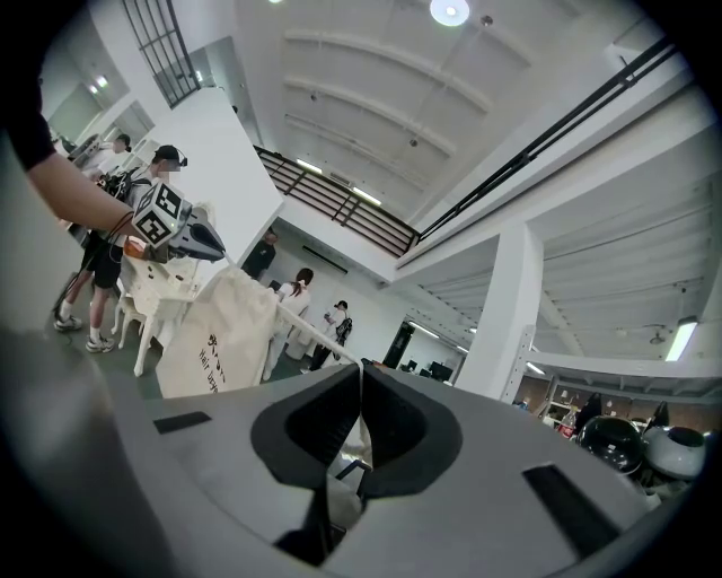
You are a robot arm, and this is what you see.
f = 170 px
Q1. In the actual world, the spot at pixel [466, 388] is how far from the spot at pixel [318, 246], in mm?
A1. around 3925mm

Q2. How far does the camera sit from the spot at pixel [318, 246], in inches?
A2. around 157.4in

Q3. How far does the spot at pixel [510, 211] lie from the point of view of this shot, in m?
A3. around 0.966m

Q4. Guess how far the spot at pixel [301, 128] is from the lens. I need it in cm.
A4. around 442.8cm

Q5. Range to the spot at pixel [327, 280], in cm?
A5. around 402.5cm

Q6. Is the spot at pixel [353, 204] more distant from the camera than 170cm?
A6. yes

